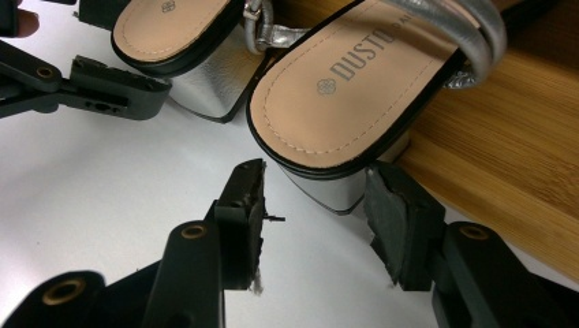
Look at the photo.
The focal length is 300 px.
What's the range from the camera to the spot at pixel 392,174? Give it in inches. 3.3 inches
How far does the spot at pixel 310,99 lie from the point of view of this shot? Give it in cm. 10.0 centimeters
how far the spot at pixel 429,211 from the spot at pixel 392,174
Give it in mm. 18 millimeters
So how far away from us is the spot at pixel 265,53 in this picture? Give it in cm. 16.1 centimeters
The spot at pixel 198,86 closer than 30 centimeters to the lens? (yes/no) Yes
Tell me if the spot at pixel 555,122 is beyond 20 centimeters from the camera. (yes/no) No
